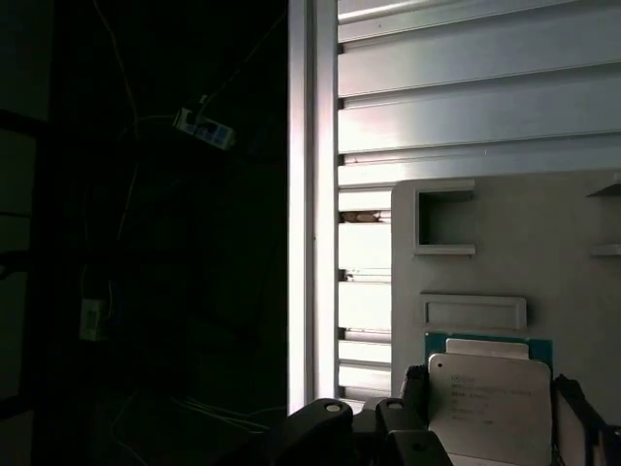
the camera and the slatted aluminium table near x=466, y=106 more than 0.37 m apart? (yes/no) no
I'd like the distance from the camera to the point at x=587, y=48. 0.200 m
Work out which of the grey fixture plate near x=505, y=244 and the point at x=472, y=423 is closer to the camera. the point at x=472, y=423
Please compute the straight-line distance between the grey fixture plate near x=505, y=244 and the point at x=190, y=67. 1.293 m
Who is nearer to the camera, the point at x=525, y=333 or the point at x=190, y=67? the point at x=525, y=333
